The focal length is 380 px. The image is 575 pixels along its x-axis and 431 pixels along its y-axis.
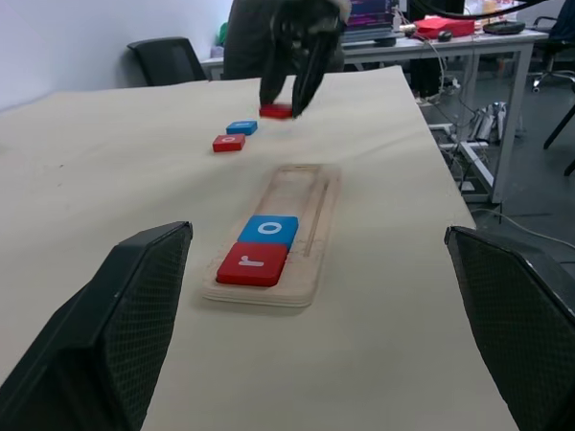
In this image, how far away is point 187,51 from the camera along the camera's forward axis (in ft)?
4.281

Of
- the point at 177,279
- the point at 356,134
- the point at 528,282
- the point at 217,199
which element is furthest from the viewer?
the point at 356,134

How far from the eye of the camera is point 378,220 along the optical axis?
0.829 ft

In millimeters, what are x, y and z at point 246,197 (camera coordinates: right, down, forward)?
(-32, -14, 299)

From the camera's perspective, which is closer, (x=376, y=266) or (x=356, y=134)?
(x=376, y=266)

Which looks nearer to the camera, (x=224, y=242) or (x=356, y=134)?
(x=224, y=242)

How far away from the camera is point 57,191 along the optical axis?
1.164 feet

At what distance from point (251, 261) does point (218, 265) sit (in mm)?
22

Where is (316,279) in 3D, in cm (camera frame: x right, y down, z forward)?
(1.6, 3.5, 20.4)

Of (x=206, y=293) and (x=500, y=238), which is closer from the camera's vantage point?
(x=500, y=238)

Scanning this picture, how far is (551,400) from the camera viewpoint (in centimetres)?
6.2

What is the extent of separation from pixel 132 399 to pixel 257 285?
13.8cm

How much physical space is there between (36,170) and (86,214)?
165 millimetres

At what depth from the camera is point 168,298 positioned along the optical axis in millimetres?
84

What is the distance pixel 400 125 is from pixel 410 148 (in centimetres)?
7.6

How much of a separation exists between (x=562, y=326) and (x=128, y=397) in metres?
0.074

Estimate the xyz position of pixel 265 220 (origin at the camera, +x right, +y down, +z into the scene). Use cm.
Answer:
(-1.5, 0.4, 25.6)

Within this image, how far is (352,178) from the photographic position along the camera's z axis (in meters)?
0.317

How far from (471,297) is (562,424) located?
3.1cm

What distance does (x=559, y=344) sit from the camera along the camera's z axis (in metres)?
0.061

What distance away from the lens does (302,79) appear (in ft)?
1.068

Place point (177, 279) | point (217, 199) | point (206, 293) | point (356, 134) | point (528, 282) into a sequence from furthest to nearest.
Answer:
1. point (356, 134)
2. point (217, 199)
3. point (206, 293)
4. point (177, 279)
5. point (528, 282)

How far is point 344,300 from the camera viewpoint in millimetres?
187
